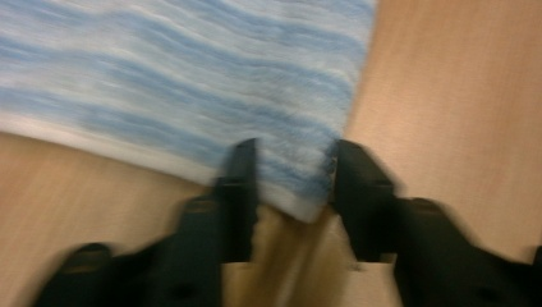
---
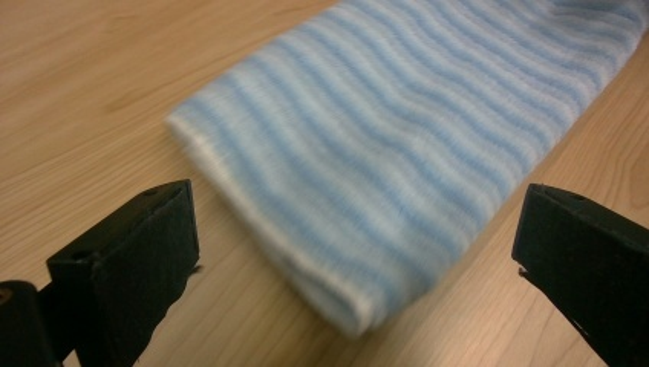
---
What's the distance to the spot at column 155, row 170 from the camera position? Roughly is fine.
~16 cm.
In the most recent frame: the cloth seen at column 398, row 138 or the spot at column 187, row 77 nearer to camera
The cloth seen at column 398, row 138.
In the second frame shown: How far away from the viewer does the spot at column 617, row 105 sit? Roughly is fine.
~19 cm.
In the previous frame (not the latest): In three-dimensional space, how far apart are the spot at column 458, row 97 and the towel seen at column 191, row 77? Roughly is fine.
~12 cm.
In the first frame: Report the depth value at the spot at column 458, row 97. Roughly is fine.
~12 cm.
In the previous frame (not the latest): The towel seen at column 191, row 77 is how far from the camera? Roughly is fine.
~11 cm.
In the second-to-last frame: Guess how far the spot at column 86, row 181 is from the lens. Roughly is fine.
~10 cm.
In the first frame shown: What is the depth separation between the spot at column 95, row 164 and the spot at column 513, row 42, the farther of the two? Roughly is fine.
~3 cm.
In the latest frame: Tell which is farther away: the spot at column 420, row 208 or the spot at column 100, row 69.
The spot at column 100, row 69.
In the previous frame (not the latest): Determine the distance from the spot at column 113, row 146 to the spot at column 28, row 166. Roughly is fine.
~3 cm.
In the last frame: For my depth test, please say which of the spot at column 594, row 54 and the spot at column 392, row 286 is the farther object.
The spot at column 594, row 54.
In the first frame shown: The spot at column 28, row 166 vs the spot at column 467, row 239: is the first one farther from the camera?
Yes.
